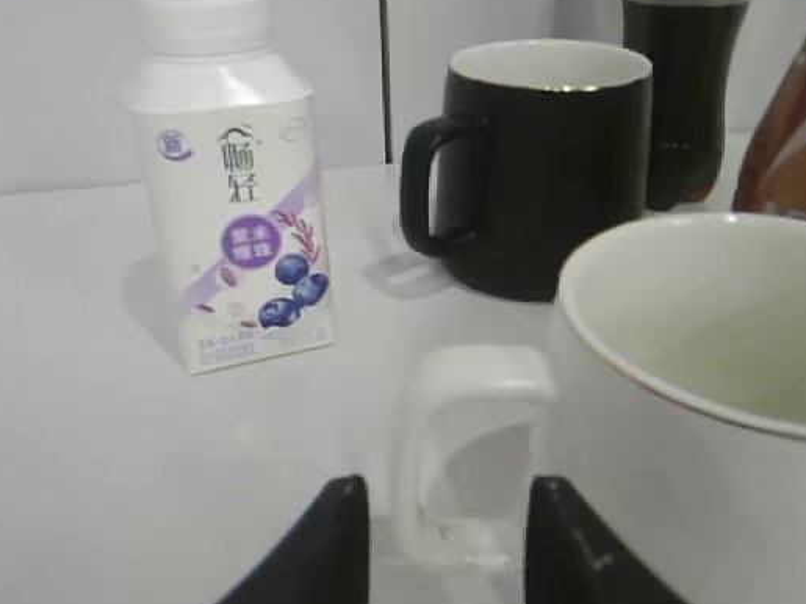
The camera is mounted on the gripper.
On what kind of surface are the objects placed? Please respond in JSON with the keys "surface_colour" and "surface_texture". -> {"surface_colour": "white", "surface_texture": "smooth"}
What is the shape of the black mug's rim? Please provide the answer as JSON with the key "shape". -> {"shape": "round"}
What does the arm have to do, in the gripper's frame, to bring its fingertips to the cup at pixel [742, 431]? In cm, please. No need to be exact. Digits only. Use signs: + is left and down and forward. -> (-4, -2, 0)
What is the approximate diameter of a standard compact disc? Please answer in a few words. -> About 12 centimetres.
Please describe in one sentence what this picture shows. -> The picture shows a white carton with a blueberry design, a black mug and a white mug, with other dark and reddish-brown items partly visible behind them and two black gripper fingers at the bottom edge.
